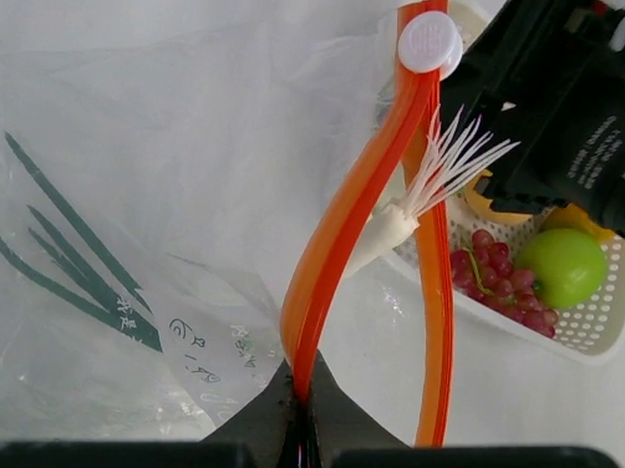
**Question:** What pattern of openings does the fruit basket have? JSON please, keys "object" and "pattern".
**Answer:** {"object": "fruit basket", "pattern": "rows of small holes"}

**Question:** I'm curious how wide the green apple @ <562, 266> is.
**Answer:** Around 7.5 cm

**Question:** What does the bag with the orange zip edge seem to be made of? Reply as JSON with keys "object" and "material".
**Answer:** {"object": "bag with orange zip edge", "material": "clear plastic"}

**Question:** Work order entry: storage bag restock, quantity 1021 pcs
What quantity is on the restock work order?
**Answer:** 1021 pcs

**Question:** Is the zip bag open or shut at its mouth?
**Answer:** The bag's mouth is open, with its two edges spread apart.

